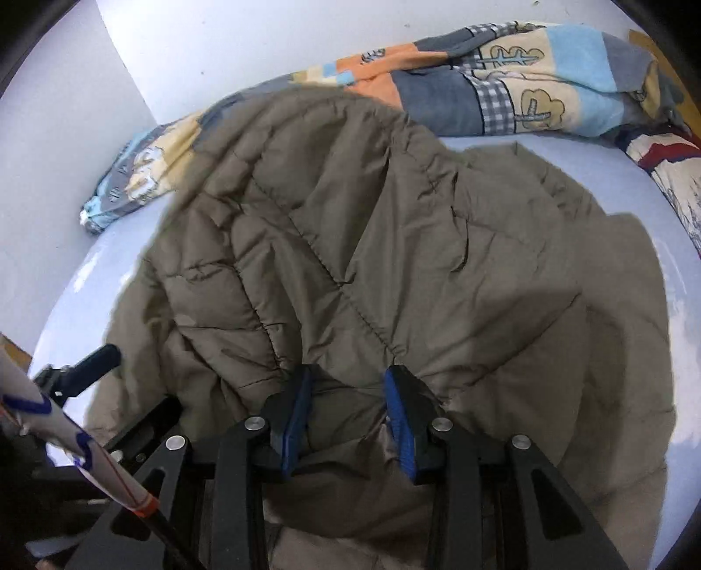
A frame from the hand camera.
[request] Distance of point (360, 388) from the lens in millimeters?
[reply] 122
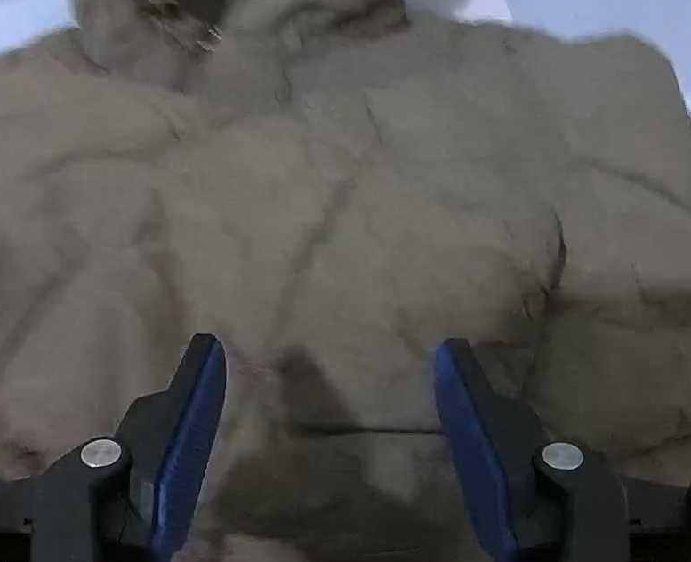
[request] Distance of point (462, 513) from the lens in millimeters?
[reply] 132
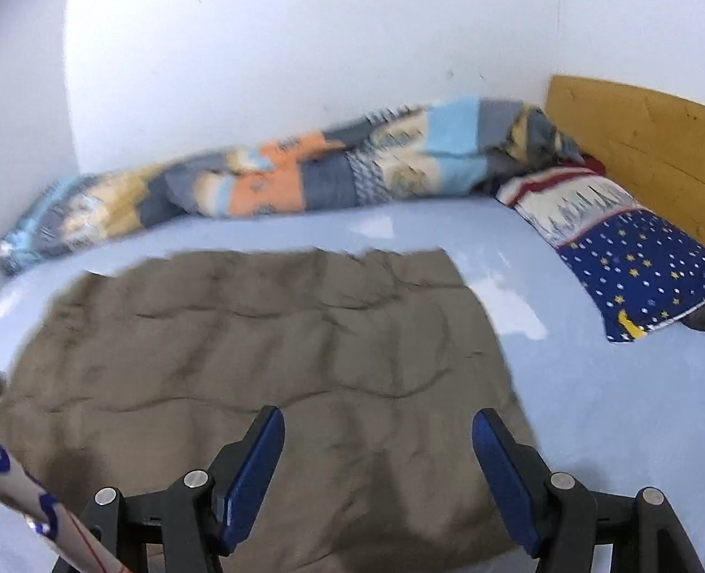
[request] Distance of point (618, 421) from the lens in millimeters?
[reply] 245
